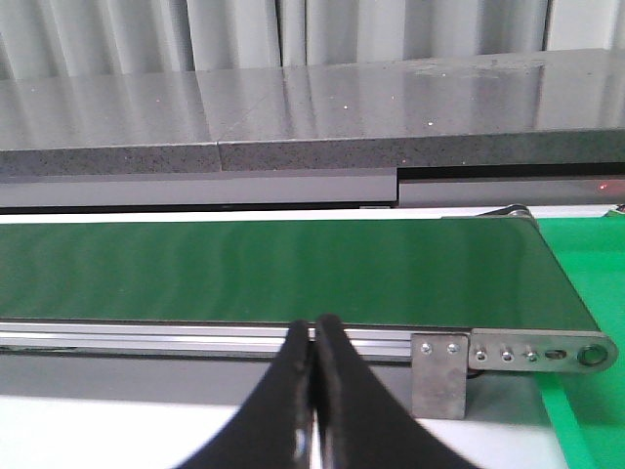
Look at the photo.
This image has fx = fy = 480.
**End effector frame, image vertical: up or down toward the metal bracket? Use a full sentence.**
To point right at the metal bracket, the image-frame shift for the gripper is down.

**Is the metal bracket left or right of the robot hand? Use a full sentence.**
Aligning the TCP with the metal bracket requires a shift to the right.

